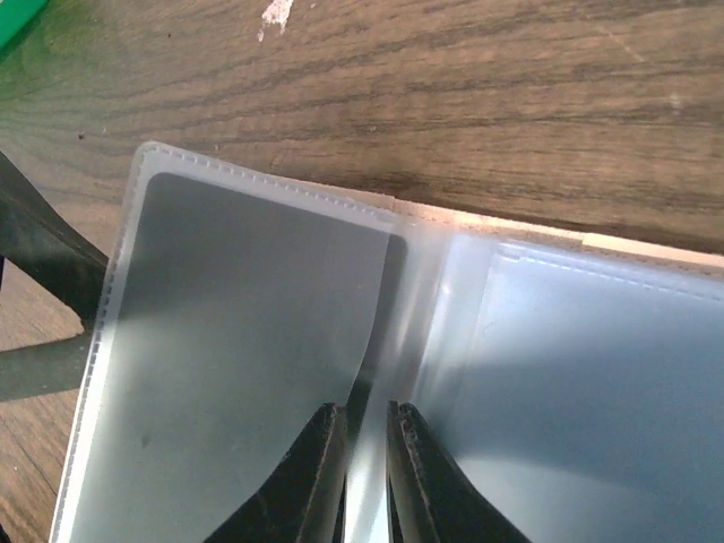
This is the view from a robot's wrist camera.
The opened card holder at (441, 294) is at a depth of 10 cm.
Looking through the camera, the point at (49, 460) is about 21 cm away.
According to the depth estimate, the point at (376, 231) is 10 cm from the camera.
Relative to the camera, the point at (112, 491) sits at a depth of 11 cm.
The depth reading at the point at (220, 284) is 11 cm.
